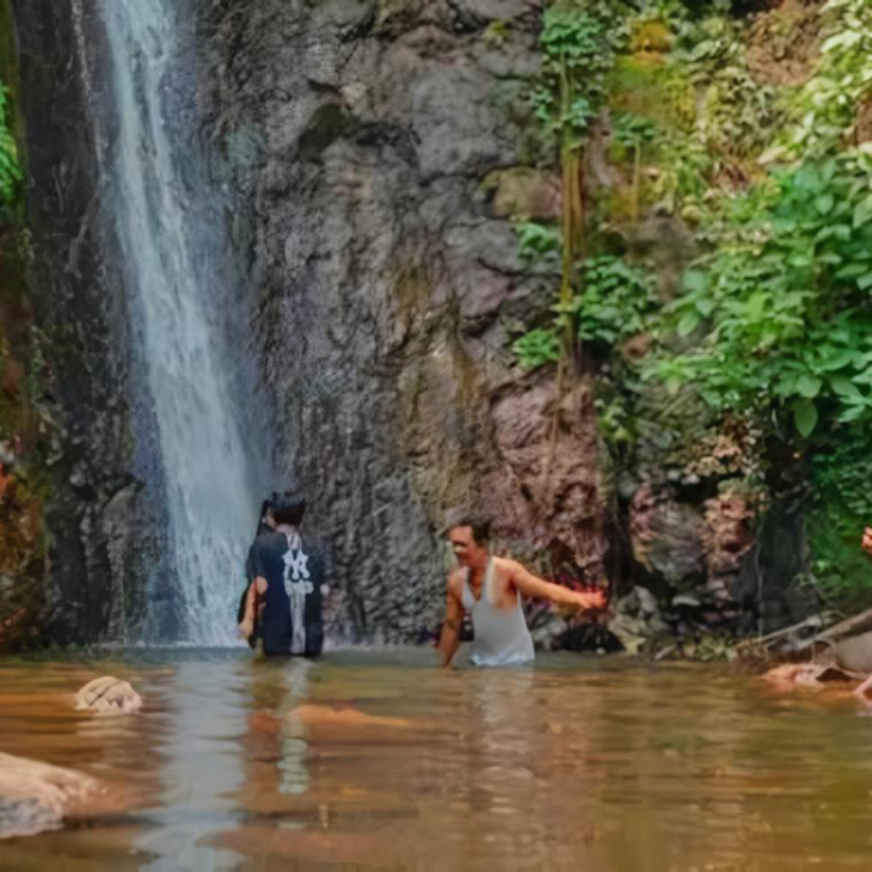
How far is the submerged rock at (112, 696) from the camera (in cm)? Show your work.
Edges: (74, 695), (141, 697)
True span: about 31.9 cm
Span in the image = sqrt((141 - 74)^2 + (697 - 695)^2) = 67 px
Focal length: about 1720 px
Depth = focal length * true span / span in the image = 1720 * 31.9 / 67 = 818.9 cm
